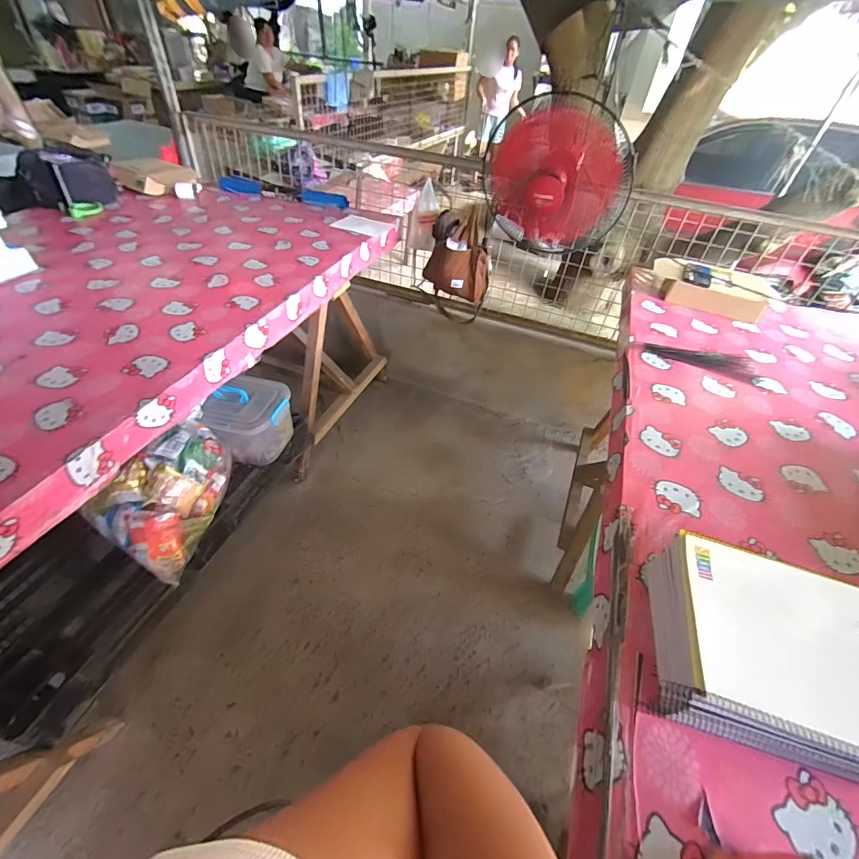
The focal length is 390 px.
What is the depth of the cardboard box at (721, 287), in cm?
130.3
